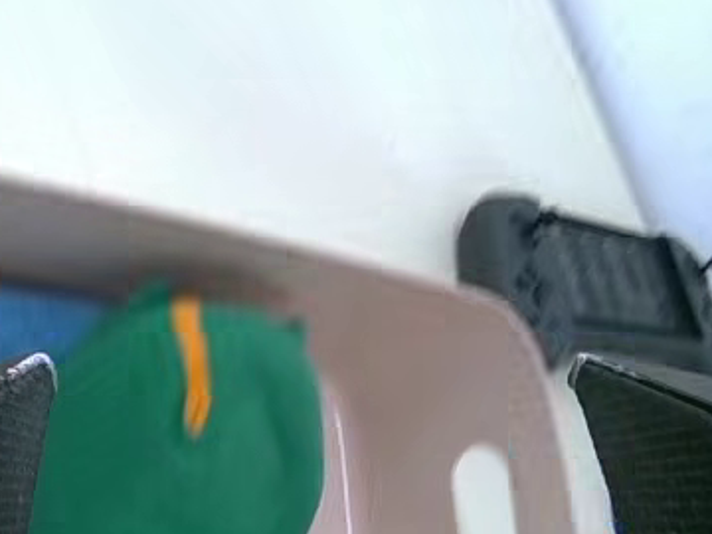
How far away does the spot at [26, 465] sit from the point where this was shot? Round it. 9cm
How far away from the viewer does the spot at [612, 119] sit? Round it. 63cm
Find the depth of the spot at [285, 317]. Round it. 26cm
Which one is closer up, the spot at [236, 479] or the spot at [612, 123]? the spot at [236, 479]
